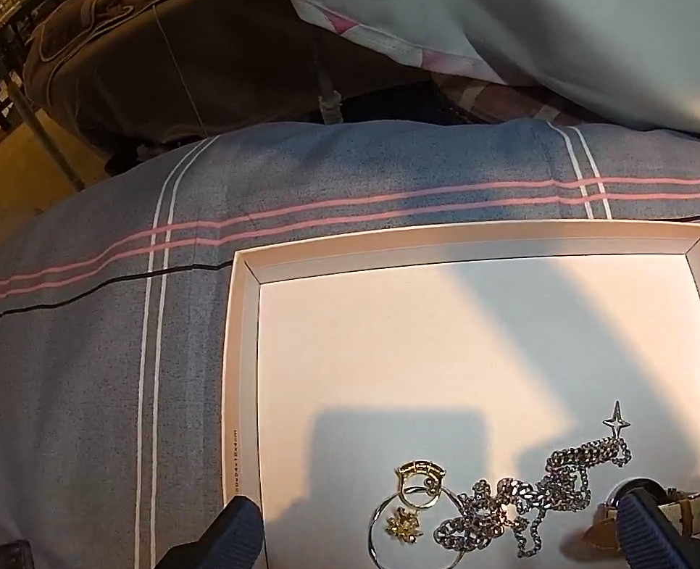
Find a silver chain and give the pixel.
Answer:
[535,498]

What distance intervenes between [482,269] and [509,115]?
0.756 feet

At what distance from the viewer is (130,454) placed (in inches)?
9.62

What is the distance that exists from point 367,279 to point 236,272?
0.251ft

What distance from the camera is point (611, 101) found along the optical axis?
0.305m

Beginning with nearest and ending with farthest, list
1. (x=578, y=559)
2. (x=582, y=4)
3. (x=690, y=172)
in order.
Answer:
(x=578, y=559)
(x=582, y=4)
(x=690, y=172)

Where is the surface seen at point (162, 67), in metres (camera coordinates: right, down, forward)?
(-0.417, -0.474, 0.817)

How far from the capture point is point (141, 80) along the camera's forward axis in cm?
82.5

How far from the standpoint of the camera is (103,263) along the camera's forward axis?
313 millimetres

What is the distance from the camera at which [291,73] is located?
35.43 inches

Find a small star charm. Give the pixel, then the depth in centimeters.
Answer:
(618,422), 20.1 centimeters

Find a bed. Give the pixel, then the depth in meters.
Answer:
[78, 331], 0.293 meters

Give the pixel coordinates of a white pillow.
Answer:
[694, 12]

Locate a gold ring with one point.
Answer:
(419, 483)

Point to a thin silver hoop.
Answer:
[415, 538]

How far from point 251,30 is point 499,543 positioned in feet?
3.121

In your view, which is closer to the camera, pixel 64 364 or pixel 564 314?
pixel 564 314

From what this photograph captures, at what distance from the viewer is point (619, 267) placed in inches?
9.57

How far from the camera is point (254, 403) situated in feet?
0.778

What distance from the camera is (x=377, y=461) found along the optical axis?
215mm

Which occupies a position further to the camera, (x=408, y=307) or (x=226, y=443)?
(x=408, y=307)

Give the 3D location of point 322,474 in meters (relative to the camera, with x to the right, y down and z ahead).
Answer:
(-0.017, 0.097, 0.217)

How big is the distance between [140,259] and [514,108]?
1.180 feet
